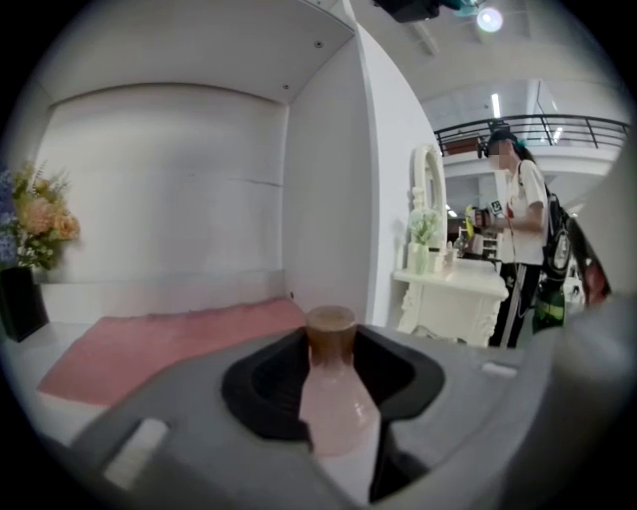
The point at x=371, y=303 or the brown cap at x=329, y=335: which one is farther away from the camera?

The point at x=371, y=303

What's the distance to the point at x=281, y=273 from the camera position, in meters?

0.340 m

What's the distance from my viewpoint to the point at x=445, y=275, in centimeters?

54.1 cm

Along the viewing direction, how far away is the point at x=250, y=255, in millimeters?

310 mm

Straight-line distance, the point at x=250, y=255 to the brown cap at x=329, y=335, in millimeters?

272 mm

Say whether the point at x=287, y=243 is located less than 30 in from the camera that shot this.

Yes

